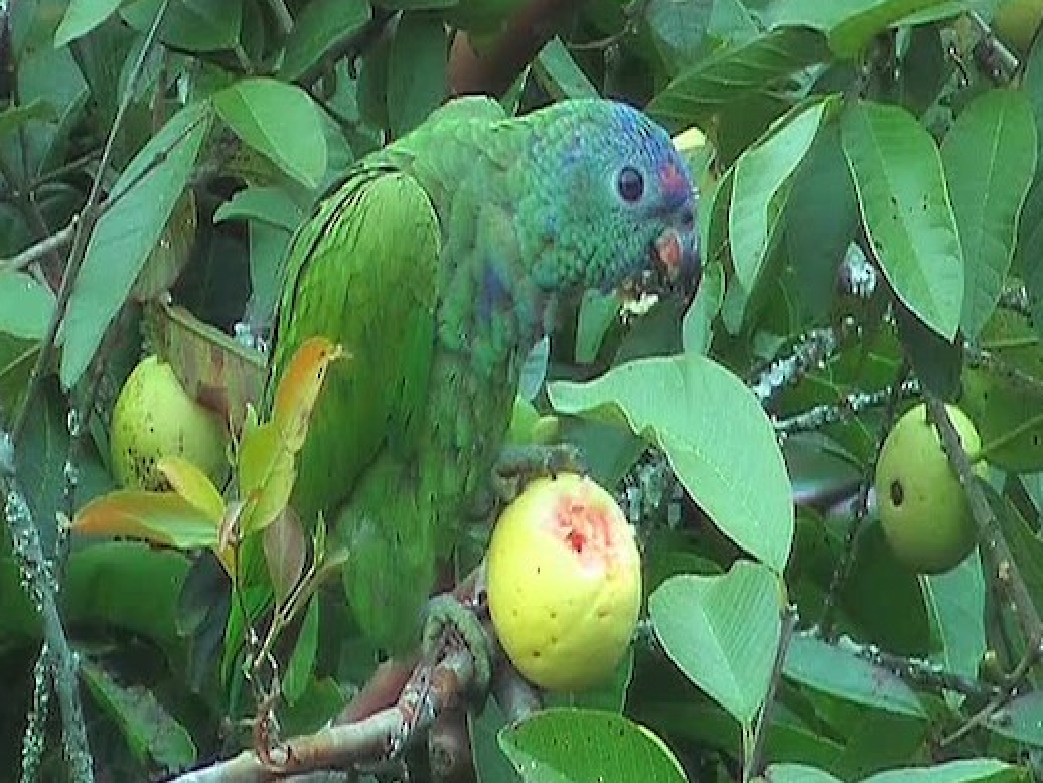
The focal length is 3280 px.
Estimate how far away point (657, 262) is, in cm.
109.5
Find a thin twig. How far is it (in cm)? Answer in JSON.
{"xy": [993, 542], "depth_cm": 106.3}
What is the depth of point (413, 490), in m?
1.134
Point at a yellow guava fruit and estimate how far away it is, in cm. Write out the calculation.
Position in the image: (564, 582)
Opposite edges: (560, 474), (566, 691)
Size in pixels = √((566 − 560)² + (691 − 474)²) = 217 px
Actual size ≈ 6.2 cm
Distance = focal length × actual size ÷ size in pixels = 3280 × 6.2 ÷ 217 = 93.7 cm
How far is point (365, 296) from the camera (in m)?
1.122
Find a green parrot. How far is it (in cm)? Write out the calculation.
Position in the image: (458, 315)
Opposite edges: (345, 588), (582, 101)
Size in pixels = √((582 − 345)² + (588 − 101)²) = 542 px
Actual size ≈ 18.6 cm
Distance = focal length × actual size ÷ size in pixels = 3280 × 18.6 ÷ 542 = 112.6 cm
